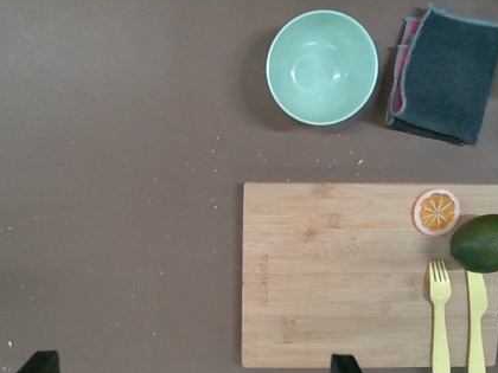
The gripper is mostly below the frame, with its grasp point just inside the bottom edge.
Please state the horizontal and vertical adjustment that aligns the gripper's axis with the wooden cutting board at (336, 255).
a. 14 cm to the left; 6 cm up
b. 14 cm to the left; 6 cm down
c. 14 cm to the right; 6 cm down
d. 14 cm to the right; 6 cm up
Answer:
c
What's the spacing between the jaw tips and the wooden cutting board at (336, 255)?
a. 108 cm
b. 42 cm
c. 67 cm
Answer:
b
